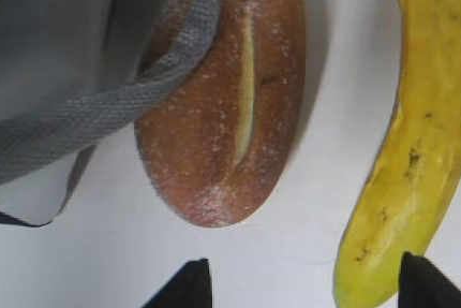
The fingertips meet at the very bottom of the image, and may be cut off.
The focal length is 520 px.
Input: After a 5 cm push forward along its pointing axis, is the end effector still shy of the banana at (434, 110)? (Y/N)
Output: Y
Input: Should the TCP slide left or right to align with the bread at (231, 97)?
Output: left
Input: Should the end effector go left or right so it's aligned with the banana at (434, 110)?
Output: right
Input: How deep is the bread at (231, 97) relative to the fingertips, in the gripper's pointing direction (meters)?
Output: 0.110 m
